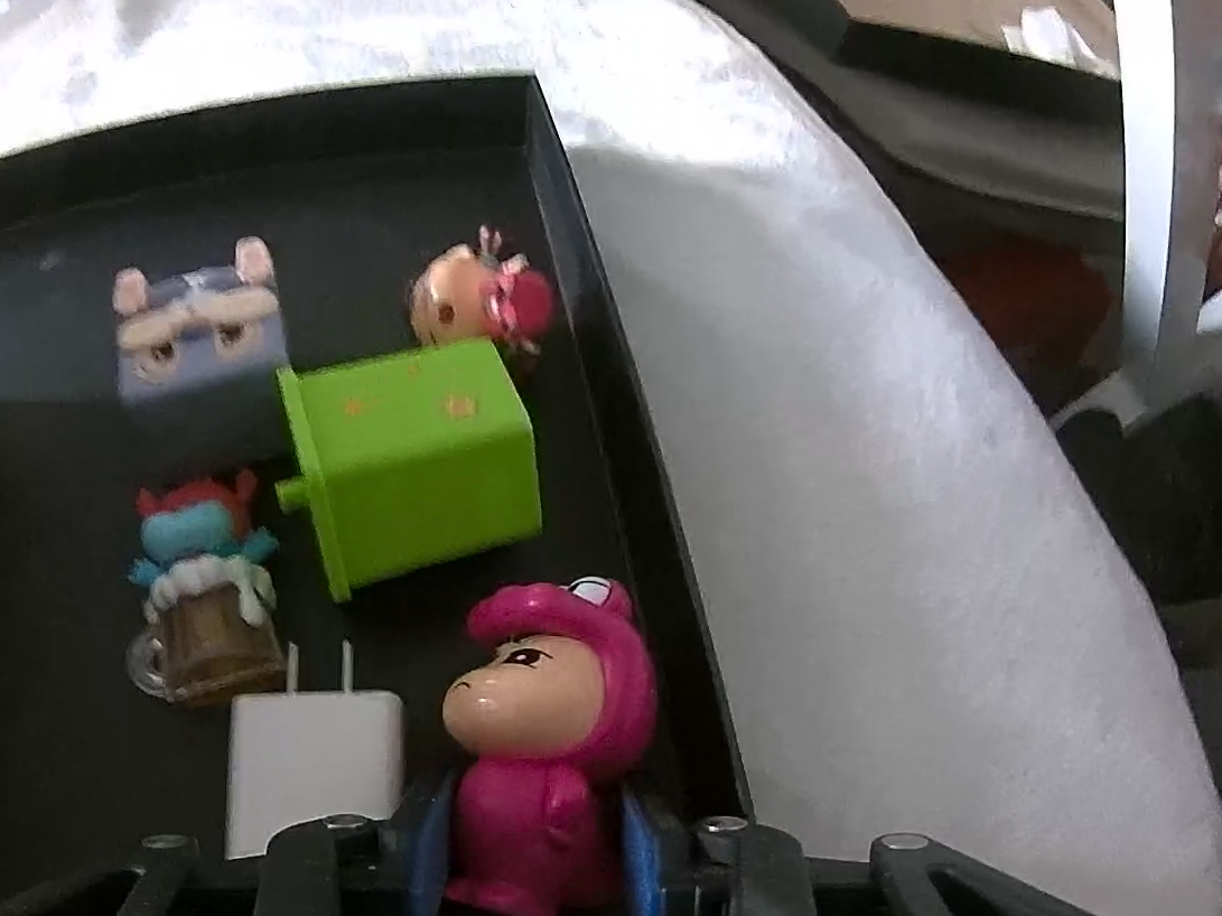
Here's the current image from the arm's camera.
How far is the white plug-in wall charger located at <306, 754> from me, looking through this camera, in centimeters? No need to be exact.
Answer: 15 centimeters
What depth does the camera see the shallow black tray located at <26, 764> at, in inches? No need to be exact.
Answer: 6 inches
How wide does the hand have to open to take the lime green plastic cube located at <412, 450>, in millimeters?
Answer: 52 millimeters
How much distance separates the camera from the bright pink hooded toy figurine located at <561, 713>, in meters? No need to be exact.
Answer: 0.12 meters
